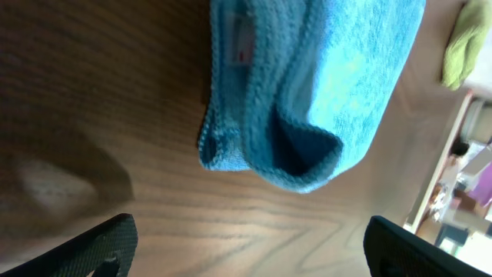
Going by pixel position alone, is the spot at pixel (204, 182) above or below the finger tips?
above

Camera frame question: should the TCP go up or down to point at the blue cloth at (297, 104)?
up

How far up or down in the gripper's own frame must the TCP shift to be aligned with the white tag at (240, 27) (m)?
up 0.069

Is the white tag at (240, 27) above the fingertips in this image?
yes

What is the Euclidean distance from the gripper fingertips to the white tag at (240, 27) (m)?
0.077

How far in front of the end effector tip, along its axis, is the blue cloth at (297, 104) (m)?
0.032

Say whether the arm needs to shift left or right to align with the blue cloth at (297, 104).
right

